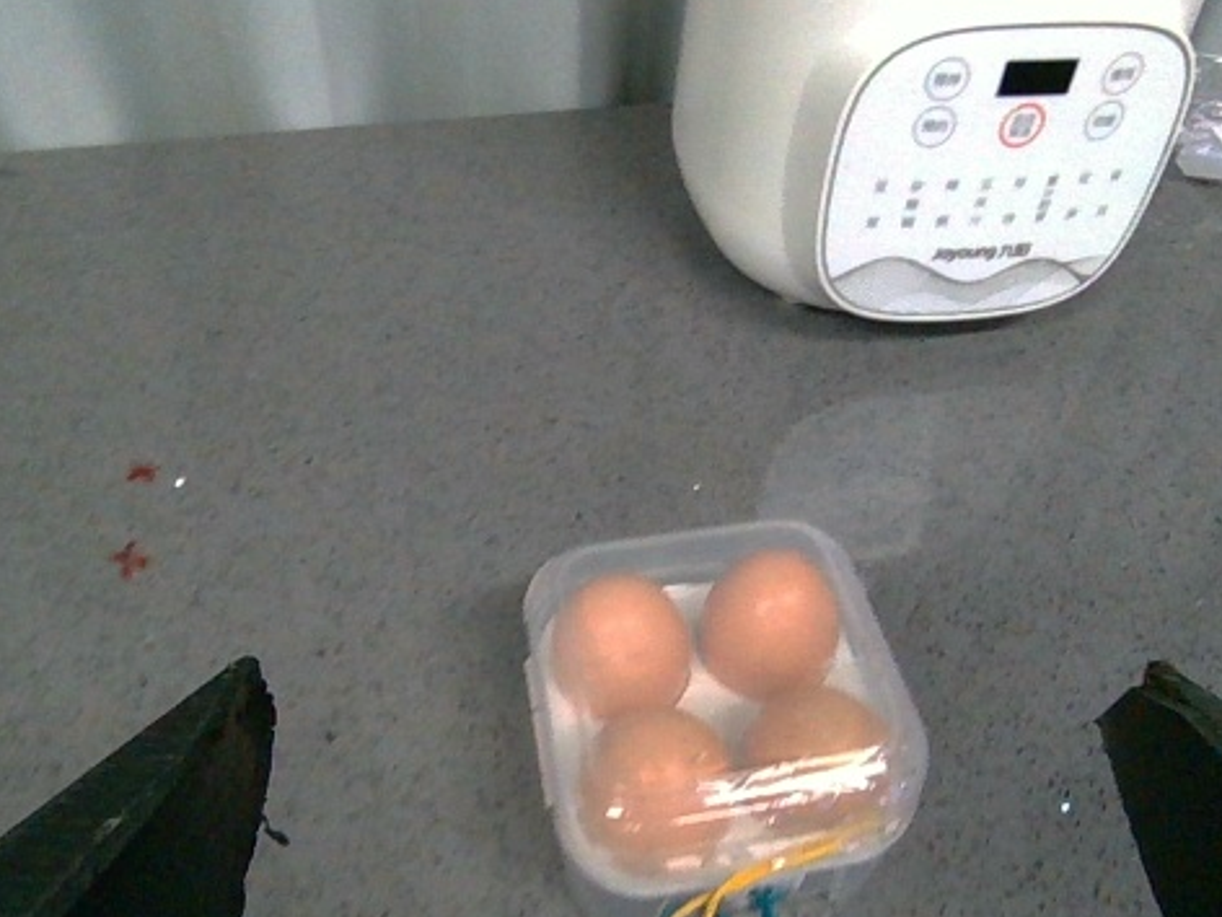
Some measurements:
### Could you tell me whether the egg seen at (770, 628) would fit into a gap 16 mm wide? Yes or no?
no

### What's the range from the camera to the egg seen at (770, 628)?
I'd say 300 mm.

